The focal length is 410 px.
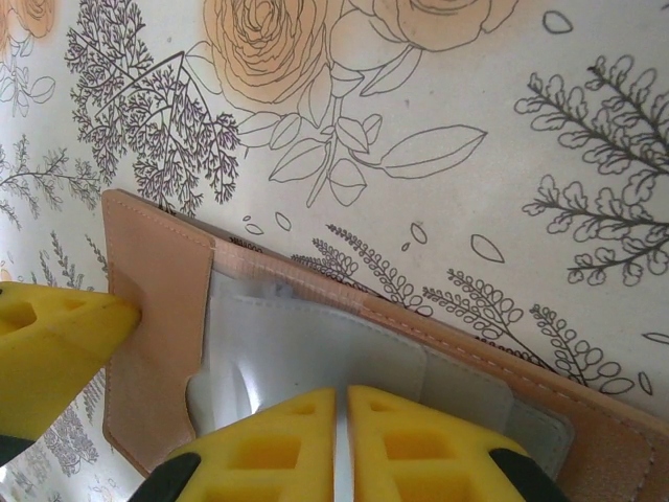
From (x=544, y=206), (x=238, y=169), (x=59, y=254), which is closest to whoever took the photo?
(x=544, y=206)

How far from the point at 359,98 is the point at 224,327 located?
7.1 cm

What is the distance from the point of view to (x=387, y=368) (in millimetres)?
88

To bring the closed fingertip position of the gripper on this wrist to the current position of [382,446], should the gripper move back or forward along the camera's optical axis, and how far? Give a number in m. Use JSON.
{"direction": "back", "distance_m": 0.028}

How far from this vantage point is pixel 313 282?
0.095 m

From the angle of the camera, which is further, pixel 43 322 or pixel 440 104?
pixel 43 322

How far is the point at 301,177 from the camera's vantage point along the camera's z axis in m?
0.093

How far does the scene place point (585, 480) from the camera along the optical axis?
7.1cm

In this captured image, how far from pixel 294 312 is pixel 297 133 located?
4.2cm

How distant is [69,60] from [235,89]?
3.11 inches

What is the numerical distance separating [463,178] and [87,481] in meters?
0.247

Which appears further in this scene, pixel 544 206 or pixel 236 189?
pixel 236 189

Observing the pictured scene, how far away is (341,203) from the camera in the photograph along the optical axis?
89 millimetres

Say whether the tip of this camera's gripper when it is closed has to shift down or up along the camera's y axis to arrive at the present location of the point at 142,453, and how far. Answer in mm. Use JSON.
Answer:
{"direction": "down", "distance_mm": 48}

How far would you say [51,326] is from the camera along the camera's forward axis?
0.117 m

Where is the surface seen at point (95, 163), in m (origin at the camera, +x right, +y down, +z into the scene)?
(-0.084, -0.030, 0.140)

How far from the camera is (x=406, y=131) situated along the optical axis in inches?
3.05

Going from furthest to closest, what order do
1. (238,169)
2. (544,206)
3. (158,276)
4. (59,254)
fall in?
1. (59,254)
2. (158,276)
3. (238,169)
4. (544,206)

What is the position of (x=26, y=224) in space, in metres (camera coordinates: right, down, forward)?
(-0.142, -0.012, 0.184)

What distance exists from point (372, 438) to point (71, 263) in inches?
6.09

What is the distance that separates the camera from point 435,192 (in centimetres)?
7.7

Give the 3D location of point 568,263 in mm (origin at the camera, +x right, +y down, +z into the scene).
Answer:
(38, 2, 67)

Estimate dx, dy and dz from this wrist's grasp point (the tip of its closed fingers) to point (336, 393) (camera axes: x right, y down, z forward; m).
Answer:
(-0.002, -0.005, -0.006)

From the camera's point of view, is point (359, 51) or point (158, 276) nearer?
point (359, 51)

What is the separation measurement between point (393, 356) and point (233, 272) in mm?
48

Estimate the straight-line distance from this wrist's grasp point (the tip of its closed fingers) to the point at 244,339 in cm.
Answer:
3.3

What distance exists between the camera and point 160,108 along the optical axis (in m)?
0.115
